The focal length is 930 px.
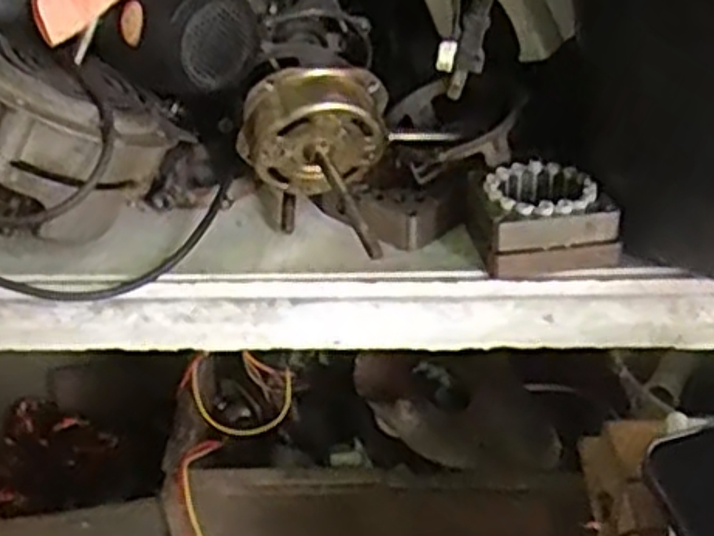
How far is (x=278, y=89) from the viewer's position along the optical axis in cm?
49.1

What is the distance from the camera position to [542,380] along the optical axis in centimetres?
67.0

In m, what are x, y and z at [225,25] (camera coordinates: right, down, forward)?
(-0.074, -0.136, 0.524)

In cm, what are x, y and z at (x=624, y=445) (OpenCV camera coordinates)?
(13.5, 8.9, 47.2)

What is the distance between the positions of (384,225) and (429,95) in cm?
11.2

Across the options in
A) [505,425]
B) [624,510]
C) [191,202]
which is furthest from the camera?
[505,425]

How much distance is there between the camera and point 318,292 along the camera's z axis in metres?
0.519

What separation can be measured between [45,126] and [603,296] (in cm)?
30.7

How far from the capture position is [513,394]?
654 millimetres

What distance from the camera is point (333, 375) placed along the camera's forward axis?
0.701 meters

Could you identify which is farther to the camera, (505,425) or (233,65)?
(505,425)

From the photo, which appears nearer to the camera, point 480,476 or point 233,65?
point 233,65

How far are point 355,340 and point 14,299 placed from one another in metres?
0.197

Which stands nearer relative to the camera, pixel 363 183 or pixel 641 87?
pixel 641 87

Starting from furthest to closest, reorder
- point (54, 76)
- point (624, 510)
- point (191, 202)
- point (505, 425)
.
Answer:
1. point (505, 425)
2. point (191, 202)
3. point (54, 76)
4. point (624, 510)

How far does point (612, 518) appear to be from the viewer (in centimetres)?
46.2

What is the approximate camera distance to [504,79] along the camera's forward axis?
572mm

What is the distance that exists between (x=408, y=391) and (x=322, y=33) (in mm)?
246

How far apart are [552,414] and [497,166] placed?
208 mm

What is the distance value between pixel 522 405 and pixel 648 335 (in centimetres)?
15.6

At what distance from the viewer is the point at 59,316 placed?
0.535m

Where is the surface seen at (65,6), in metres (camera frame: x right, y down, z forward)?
(-0.152, -0.136, 0.483)

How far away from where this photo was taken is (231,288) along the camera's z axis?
0.515m
